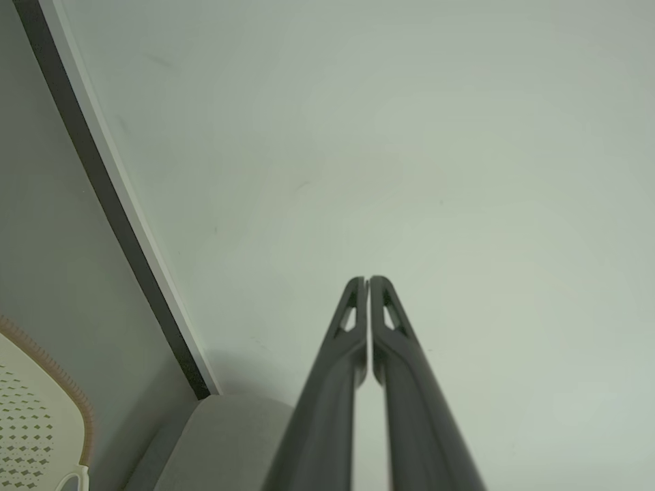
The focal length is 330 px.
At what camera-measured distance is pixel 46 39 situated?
1.724ft

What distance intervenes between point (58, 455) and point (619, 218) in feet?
2.987

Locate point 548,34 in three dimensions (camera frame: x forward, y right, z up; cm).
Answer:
(44.6, 31.2, 30.1)

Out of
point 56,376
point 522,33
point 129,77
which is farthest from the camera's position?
point 129,77

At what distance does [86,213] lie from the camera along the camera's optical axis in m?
0.621

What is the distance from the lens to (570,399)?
0.749m

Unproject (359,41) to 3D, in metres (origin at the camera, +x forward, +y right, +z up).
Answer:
(0.482, 0.047, 0.293)

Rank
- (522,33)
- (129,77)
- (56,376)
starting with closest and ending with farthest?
(56,376)
(522,33)
(129,77)

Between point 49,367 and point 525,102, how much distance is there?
2.337 ft

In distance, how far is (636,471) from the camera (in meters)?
0.846

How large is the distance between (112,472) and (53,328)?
0.998 feet

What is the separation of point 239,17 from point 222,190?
26.7 centimetres

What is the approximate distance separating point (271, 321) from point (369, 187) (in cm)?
37.4

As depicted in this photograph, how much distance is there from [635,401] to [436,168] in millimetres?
796

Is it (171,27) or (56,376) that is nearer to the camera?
(56,376)

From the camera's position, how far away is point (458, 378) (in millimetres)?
768

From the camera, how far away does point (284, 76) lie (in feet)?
1.695

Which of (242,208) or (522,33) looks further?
(242,208)

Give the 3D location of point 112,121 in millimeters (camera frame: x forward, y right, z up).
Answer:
(585, -354, 205)

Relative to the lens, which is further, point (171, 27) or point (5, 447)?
point (171, 27)

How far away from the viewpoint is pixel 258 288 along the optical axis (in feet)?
2.335

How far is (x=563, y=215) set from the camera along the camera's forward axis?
0.558m

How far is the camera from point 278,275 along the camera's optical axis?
68.8 centimetres
